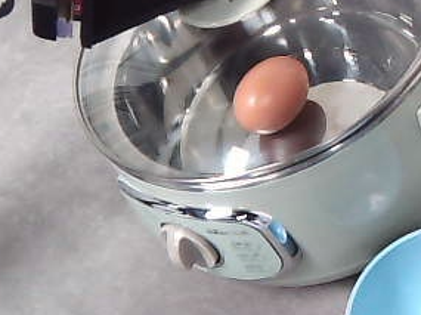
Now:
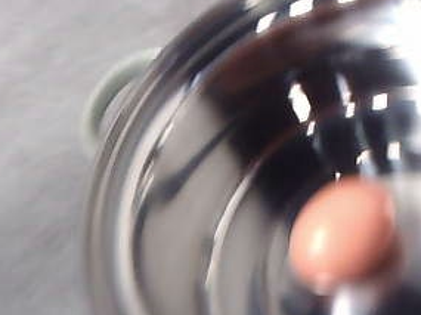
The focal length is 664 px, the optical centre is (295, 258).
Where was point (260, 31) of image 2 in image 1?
out of view
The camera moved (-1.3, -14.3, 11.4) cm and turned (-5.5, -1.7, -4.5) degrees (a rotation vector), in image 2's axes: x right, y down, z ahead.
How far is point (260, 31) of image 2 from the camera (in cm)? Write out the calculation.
In image 1: out of view, so can't triangulate
Estimated depth ≈ 32.7 cm
